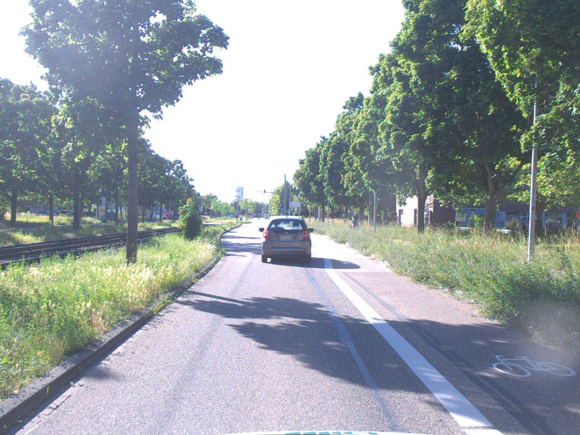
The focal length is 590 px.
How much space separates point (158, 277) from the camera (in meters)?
11.3

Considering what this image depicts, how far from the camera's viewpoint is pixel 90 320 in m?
7.44

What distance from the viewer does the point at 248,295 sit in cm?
1125

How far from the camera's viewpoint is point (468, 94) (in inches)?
865

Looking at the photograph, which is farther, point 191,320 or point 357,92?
point 357,92

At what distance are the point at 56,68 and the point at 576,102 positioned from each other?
11.9 meters

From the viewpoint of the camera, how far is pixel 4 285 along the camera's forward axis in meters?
9.27

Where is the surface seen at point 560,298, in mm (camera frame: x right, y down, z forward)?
(3663, 1041, 7878)

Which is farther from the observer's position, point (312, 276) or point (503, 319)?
point (312, 276)

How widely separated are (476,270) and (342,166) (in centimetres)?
4930

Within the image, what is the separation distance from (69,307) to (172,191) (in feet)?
236

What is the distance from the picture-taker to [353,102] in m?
61.3

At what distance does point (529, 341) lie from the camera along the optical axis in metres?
7.22

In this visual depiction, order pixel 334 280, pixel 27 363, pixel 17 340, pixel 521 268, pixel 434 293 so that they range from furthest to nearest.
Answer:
pixel 334 280
pixel 434 293
pixel 521 268
pixel 17 340
pixel 27 363

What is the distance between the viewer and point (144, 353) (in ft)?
21.2

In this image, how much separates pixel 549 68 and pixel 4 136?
26.4 m

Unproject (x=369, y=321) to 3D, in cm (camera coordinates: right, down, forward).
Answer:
(118, 147, 865)

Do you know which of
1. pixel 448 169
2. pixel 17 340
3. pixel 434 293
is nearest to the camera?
pixel 17 340

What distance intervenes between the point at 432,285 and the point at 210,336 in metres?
6.86

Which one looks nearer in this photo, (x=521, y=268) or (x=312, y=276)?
(x=521, y=268)

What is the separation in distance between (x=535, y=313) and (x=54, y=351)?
579 cm

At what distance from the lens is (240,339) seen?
7250 millimetres

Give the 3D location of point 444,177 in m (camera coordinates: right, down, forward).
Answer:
(7.31, -1.82, 27.60)
